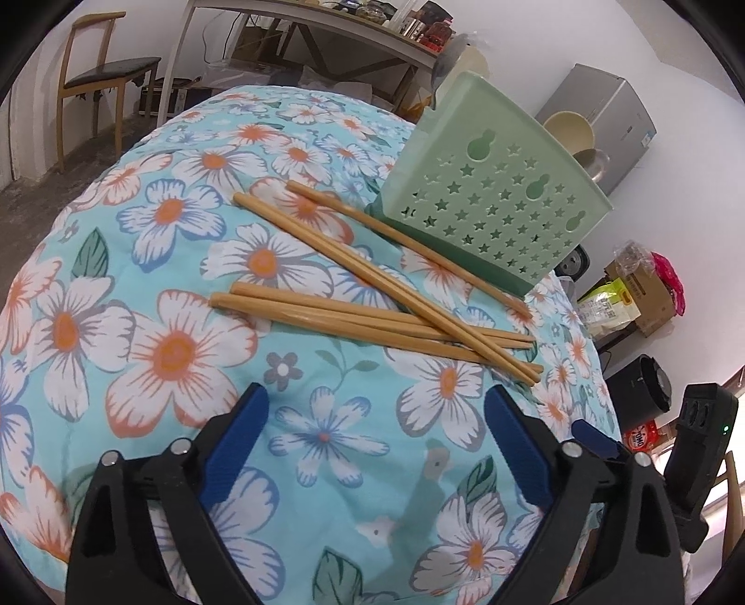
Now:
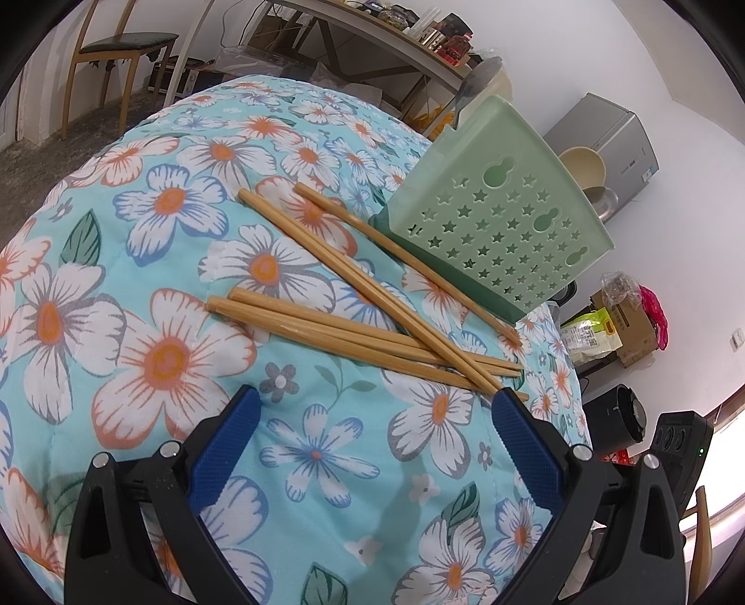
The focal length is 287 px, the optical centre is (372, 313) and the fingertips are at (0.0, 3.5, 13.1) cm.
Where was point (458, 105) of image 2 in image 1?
[434, 86]
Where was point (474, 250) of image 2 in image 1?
[470, 225]
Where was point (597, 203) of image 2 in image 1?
[590, 166]
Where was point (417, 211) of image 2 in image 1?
[408, 194]
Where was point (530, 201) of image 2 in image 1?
[519, 170]
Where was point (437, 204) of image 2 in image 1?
[426, 183]
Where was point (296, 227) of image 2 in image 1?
[291, 222]
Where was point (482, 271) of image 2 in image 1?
[481, 245]
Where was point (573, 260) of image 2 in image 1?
[573, 226]
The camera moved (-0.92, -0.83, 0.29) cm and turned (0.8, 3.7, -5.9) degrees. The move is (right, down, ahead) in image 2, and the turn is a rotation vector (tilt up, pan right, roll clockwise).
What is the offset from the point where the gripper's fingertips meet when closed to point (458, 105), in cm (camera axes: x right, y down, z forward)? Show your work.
Match in image 1: (434, 86)
Lens distortion: too large to triangulate
Estimated depth ~ 14.4 cm
Right of the camera ~ 5.6 cm
Down from the camera ~ -13.5 cm
From the fingertips = (right, down, depth) - fingertips = (5.6, -13.5, 14.4) - (0.0, 3.5, 13.1) = (5.6, -17.0, 1.3) cm
Would closing now pinch that exact spot? no
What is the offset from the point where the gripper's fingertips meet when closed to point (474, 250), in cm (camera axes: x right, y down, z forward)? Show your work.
Match in image 1: (470, 225)
Lens distortion: too large to triangulate
Estimated depth ~ 20.1 cm
Right of the camera ~ 7.6 cm
Down from the camera ~ -4.7 cm
From the fingertips = (right, down, depth) - fingertips = (7.6, -4.7, 20.1) - (0.0, 3.5, 13.1) = (7.6, -8.2, 7.0) cm
Would closing now pinch that exact spot? no
